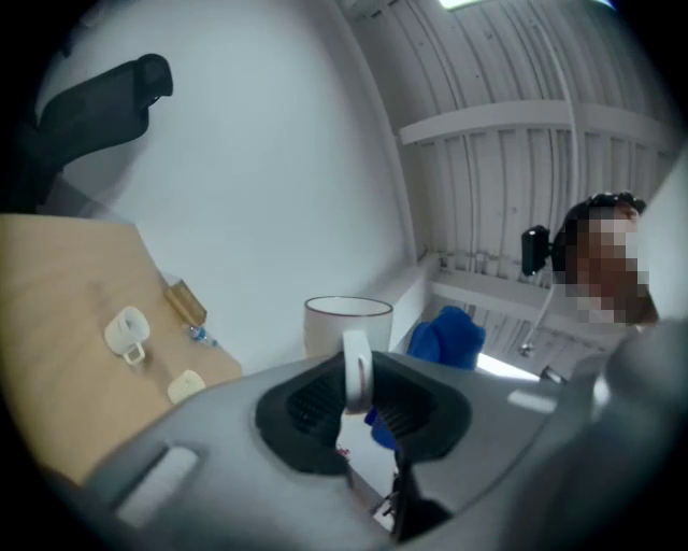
- the surface at (492, 254) to the surface at (423, 223) straight line: 83 cm
- measured depth of the surface at (425, 302): 183 cm
- the surface at (367, 308) to the surface at (425, 302) straight line: 194 cm
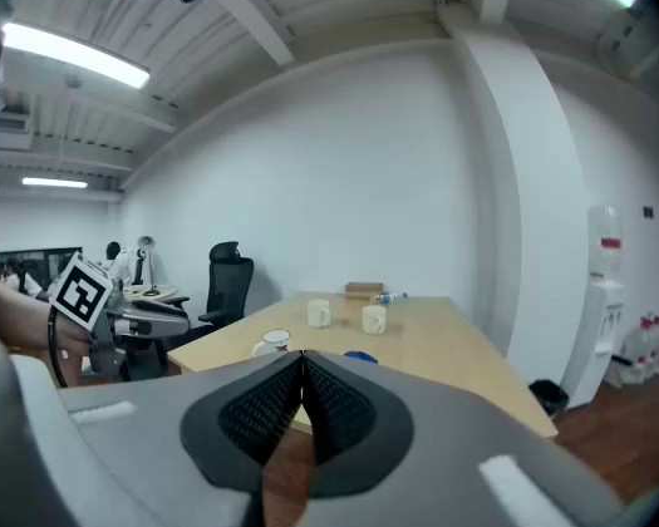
- the surface at (231, 144) to the surface at (183, 133) straight line: 109 cm
- measured depth of the surface at (227, 270): 132 cm
- the surface at (227, 270) to the surface at (182, 245) straight line: 111 cm
